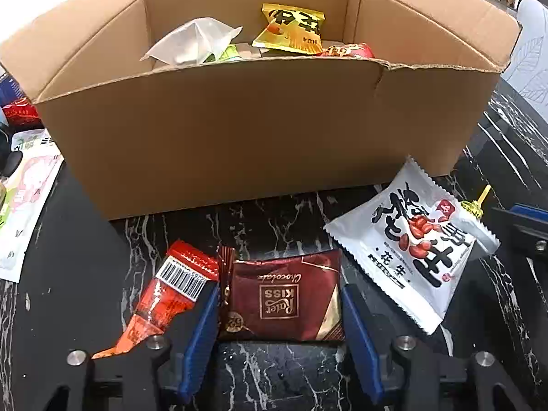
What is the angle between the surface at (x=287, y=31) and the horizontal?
68 degrees
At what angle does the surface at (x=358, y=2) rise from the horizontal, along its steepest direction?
89 degrees
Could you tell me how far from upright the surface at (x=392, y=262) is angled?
53 degrees
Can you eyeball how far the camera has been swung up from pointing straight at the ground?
36 degrees
